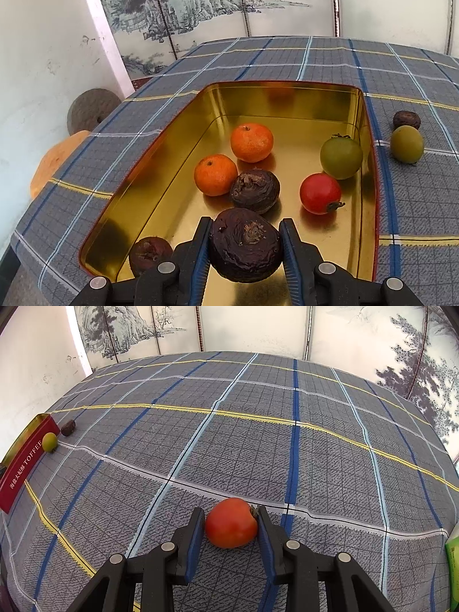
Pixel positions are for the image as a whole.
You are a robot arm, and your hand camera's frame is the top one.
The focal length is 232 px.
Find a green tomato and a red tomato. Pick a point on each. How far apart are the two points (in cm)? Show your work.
Green tomato: pixel (341, 153), depth ≈ 17.3 cm
Red tomato: pixel (320, 194), depth ≈ 15.6 cm
Offset across the image ≈ 3.8 cm
Depth offset = 17.3 − 15.6 = 1.7 cm
Straight-line distance = √(offset across the image² + depth offset²) = √(3.8² + 1.7²) = 4.2 cm
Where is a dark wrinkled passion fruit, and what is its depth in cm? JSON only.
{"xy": [245, 243], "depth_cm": 9.8}
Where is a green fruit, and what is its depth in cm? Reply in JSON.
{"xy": [407, 144], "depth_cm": 17.2}
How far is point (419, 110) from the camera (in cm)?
24.2
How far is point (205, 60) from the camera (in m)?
0.50
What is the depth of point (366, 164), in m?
0.17
